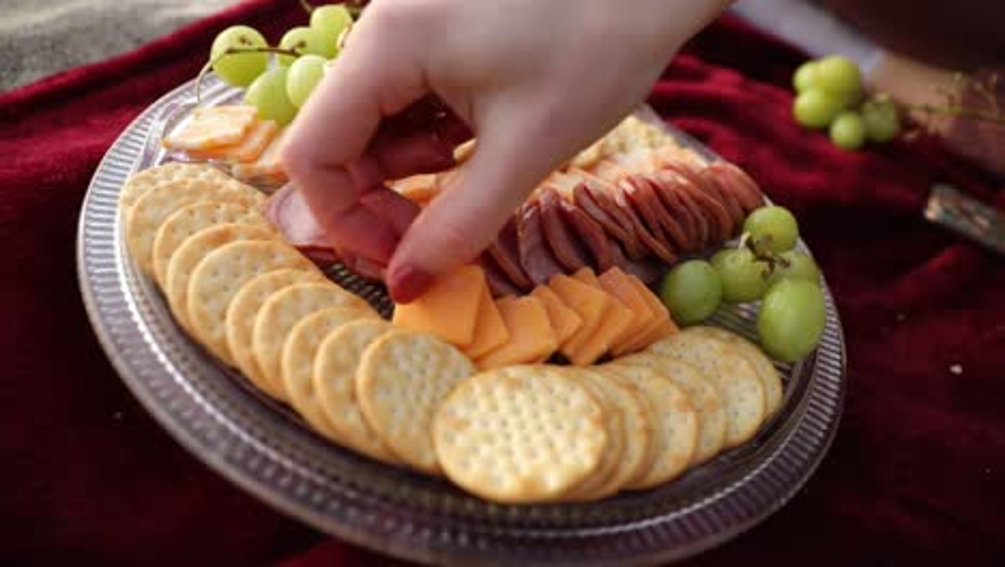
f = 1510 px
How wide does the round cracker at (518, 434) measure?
roughly 4.9 cm

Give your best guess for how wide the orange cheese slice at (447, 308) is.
roughly 2.8 cm

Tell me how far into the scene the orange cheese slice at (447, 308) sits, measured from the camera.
roughly 45.4 cm

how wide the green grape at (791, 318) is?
roughly 2.1 cm

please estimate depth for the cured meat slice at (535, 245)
roughly 49.8 cm

